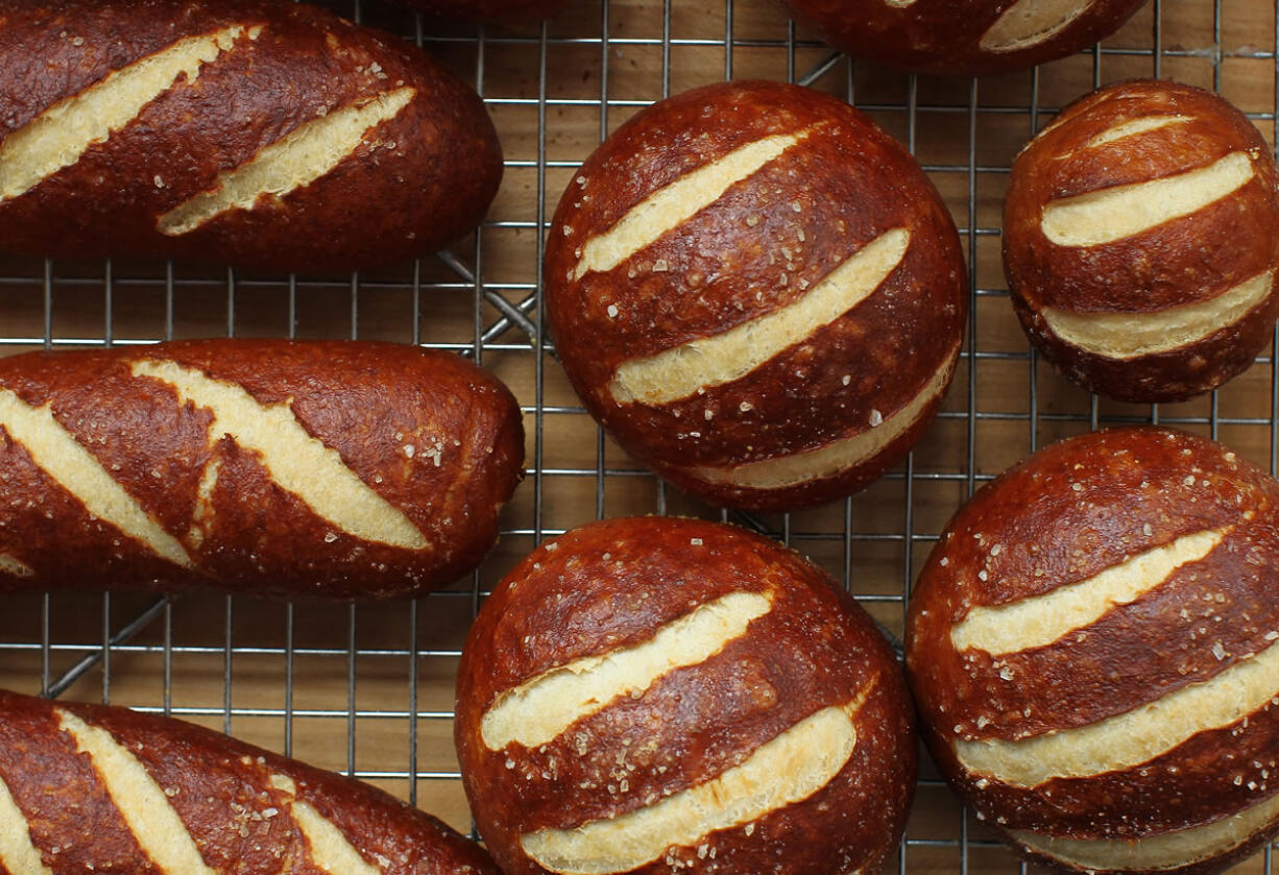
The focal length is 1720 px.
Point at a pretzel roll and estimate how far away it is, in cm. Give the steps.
Pixel: (756, 293)
Opposite edges: (633, 120), (883, 469)
Span in pixels = sqrt((883 - 633)^2 + (469 - 120)^2) = 429 px
Actual span: about 8.8 cm
Distance = focal length * actual span / span in pixels = 1720 * 8.8 / 429 = 35.3 cm
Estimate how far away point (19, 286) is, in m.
0.41
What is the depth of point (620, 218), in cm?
35.4
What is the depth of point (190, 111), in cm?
36.8
